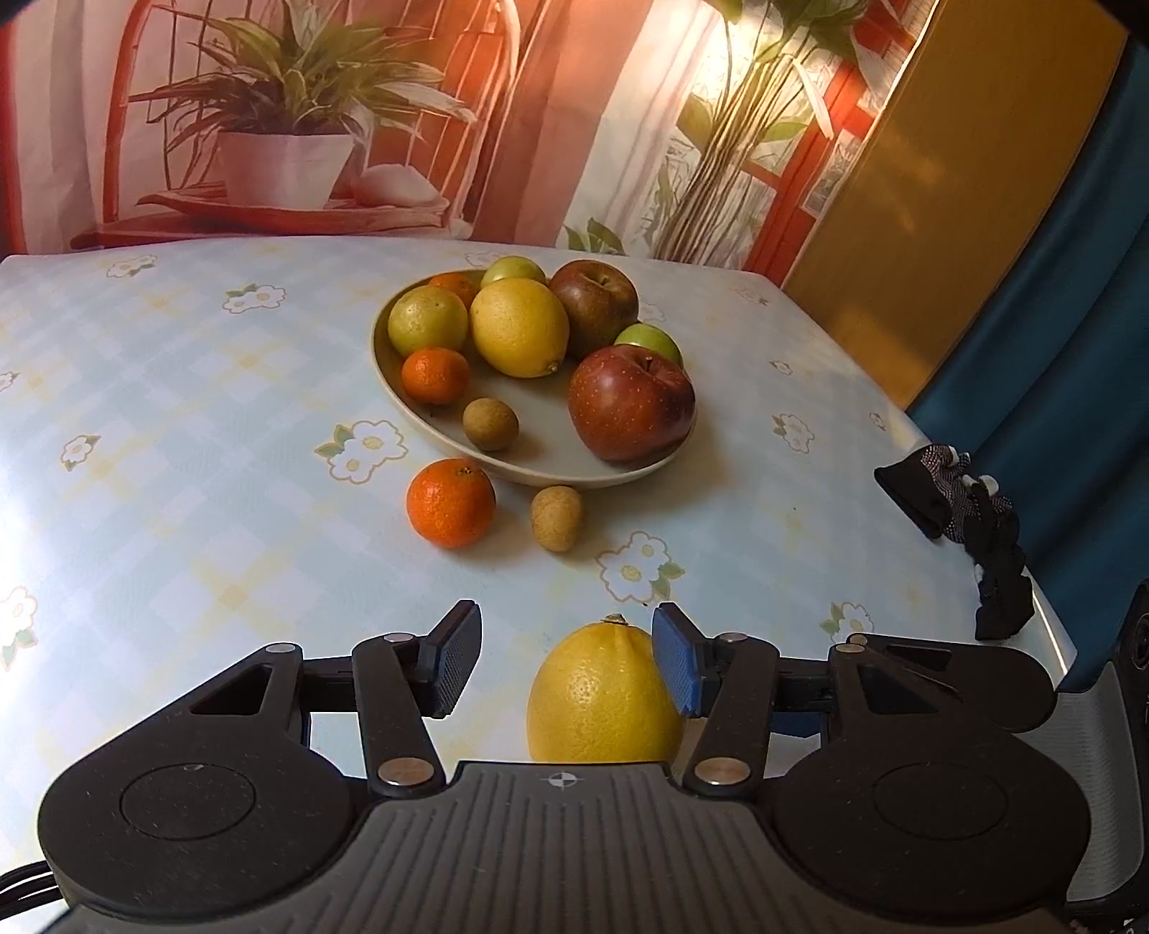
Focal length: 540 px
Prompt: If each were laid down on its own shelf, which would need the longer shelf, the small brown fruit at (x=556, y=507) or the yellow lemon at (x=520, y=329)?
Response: The yellow lemon

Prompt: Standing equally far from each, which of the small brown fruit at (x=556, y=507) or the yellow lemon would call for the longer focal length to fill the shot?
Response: The small brown fruit

